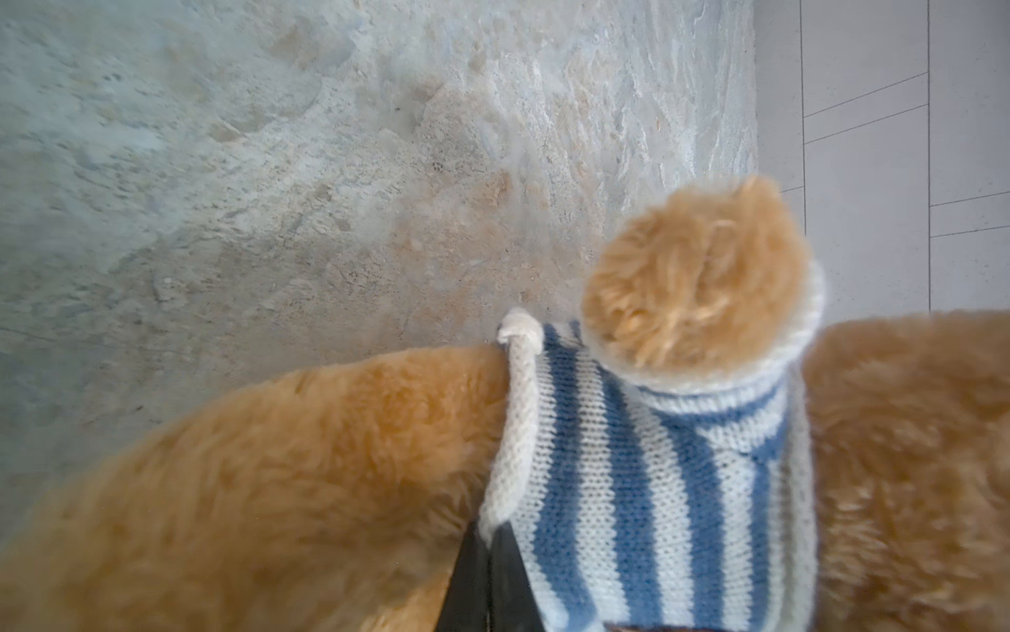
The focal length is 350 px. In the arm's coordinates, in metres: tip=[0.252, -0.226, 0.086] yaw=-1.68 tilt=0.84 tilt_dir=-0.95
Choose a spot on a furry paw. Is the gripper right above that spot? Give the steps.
Furry paw: at (694, 273)
Spot straight below the gripper: (484, 540)
Gap right in the picture ≈ 0.012 m
Gap up in the picture ≈ 0.060 m
Picture right, in the arm's axes = (cos(yaw), sin(yaw)) = (cos(-1.68), sin(-1.68)) = (-0.109, -0.994)
Picture up, in the arm's axes = (-sin(yaw), cos(yaw)) = (0.994, -0.109)
Move = gap right * picture right + gap up * picture up = 0.012 * (-0.109, -0.994) + 0.060 * (0.994, -0.109) = (0.058, -0.018) m
Goal = tip + move = (0.252, -0.226) + (0.058, -0.018) = (0.310, -0.244) m
Length of the move = sqrt(0.058^2 + (-0.018)^2) = 0.061 m
Lined up (within 0.02 m)? 0.061 >= 0.02, so no
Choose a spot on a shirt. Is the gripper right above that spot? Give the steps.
Shirt: at (646, 481)
Spot straight below the gripper: (484, 540)
Gap right in the picture ≈ 0.022 m
Gap up in the picture ≈ 0.018 m
Picture right, in the arm's axes = (cos(yaw), sin(yaw)) = (cos(-1.68), sin(-1.68)) = (-0.109, -0.994)
Picture up, in the arm's axes = (-sin(yaw), cos(yaw)) = (0.994, -0.109)
Move = gap right * picture right + gap up * picture up = 0.022 * (-0.109, -0.994) + 0.018 * (0.994, -0.109) = (0.015, -0.024) m
Goal = tip + move = (0.252, -0.226) + (0.015, -0.024) = (0.267, -0.250) m
Length of the move = sqrt(0.015^2 + (-0.024)^2) = 0.028 m
Lined up (within 0.02 m)? 0.028 >= 0.02, so no
